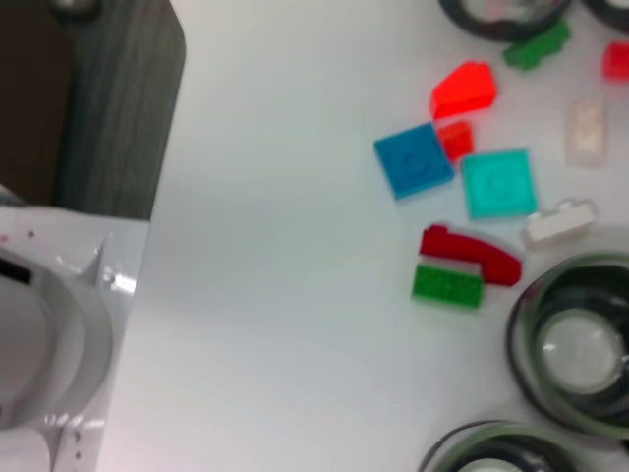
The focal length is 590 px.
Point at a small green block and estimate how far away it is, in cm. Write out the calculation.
Location: (435, 284)
Edges: (415, 280), (481, 293)
Size in the image = √((481 − 415)² + (293 − 280)²) = 67 px
Real size ≈ 3.2 cm
Depth = focal length × real size ÷ size in the image = 590 × 3.2 ÷ 67 = 28.2 cm
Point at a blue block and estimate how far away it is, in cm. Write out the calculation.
Location: (411, 156)
Edges: (385, 172), (442, 149)
Size in the image = √((442 − 385)² + (172 − 149)²) = 61 px
Real size ≈ 3.1 cm
Depth = focal length × real size ÷ size in the image = 590 × 3.1 ÷ 61 = 30.0 cm
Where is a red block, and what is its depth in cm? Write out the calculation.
Location: (468, 88)
Edges: (431, 95), (493, 80)
Size in the image = √((493 − 431)² + (95 − 80)²) = 64 px
Real size ≈ 3.3 cm
Depth = focal length × real size ÷ size in the image = 590 × 3.3 ÷ 64 = 30.4 cm
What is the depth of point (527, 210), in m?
0.301
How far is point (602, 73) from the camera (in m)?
0.327
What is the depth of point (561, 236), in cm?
29.4
